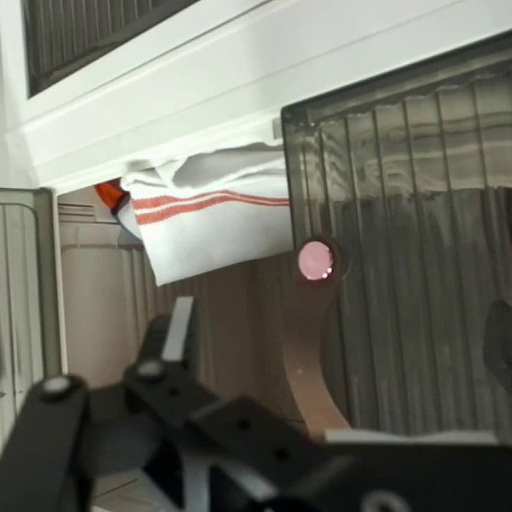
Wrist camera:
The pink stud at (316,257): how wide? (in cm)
Approximately 1.3 centimeters.
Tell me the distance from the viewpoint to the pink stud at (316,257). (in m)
Roughly 0.198 meters from the viewpoint.
